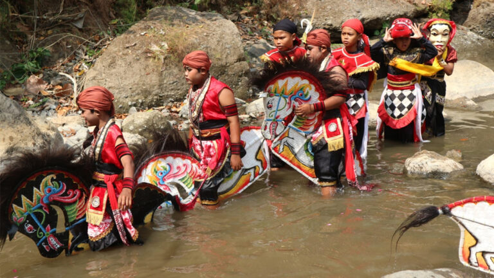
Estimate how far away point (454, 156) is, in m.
6.523
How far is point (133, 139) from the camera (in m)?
7.006
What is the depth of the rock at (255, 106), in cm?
914.1
